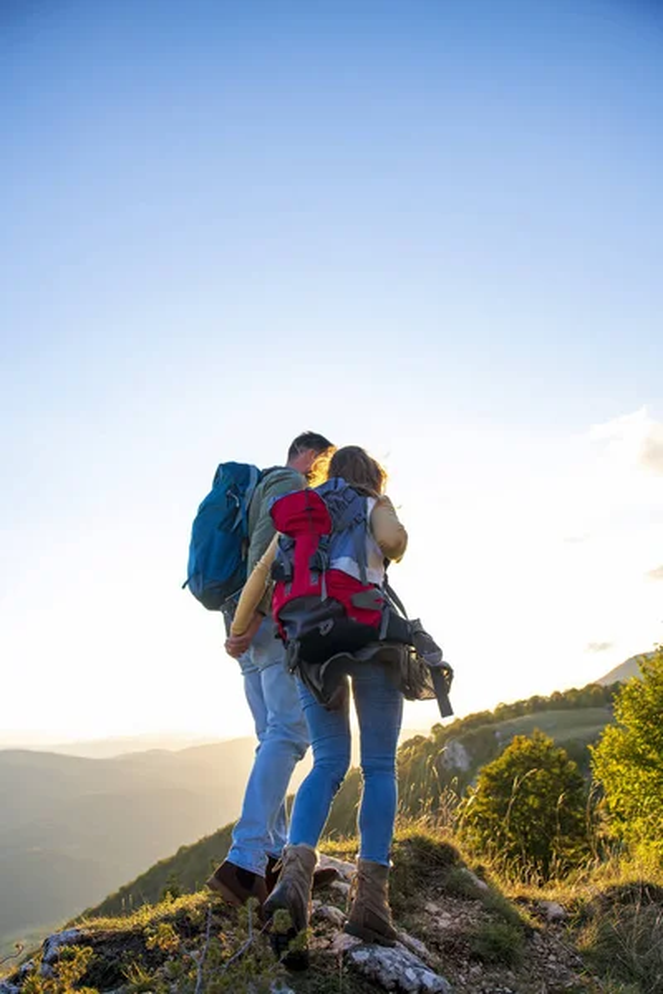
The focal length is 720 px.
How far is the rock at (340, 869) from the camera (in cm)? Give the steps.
Edge pixels: (317, 863), (354, 874)
Actual size ~ 29.2 cm
Apparent size = sqrt((354 - 317)**2 + (874 - 863)**2) = 39 px
Depth = focal length * actual size / apparent size = 720 * 29.2 / 39 = 539.1 cm
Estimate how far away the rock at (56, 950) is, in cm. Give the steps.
Edge pixels: (42, 969), (81, 931)
Actual size ~ 29.7 cm
Apparent size = sqrt((81 - 42)**2 + (969 - 931)**2) = 54 px
Depth = focal length * actual size / apparent size = 720 * 29.7 / 54 = 396.0 cm
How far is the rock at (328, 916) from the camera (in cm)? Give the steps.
Edge pixels: (311, 910), (344, 920)
Actual size ~ 20.2 cm
Apparent size = sqrt((344 - 311)**2 + (920 - 910)**2) = 34 px
Depth = focal length * actual size / apparent size = 720 * 20.2 / 34 = 427.8 cm
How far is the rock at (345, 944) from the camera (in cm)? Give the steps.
Edge pixels: (331, 944), (362, 944)
Actual size ~ 15.6 cm
Apparent size = 362 - 331 = 31 px
Depth = focal length * actual size / apparent size = 720 * 15.6 / 31 = 362.3 cm
